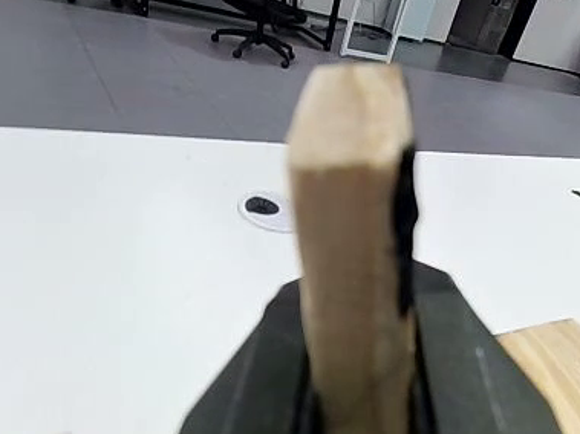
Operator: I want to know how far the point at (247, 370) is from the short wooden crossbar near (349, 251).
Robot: around 0.022m
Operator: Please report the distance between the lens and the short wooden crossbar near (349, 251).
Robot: around 0.055m
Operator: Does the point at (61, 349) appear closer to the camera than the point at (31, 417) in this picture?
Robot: no
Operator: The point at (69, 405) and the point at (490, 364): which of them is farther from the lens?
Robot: the point at (69, 405)
